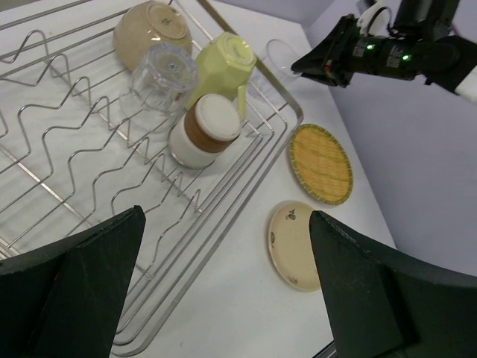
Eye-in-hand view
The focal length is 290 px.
Measured against the claw, the speckled bowl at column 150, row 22 lies left.
From the hand's current position, the cream speckled plate at column 288, row 234 is to the right.
The cup at column 209, row 127 sits nine inches from the gripper's fingertips.
The speckled bowl lies at roughly fifteen inches from the camera.
Measured along the approach axis, the fingertips are short of the cream speckled plate at column 288, row 234 by seven inches.
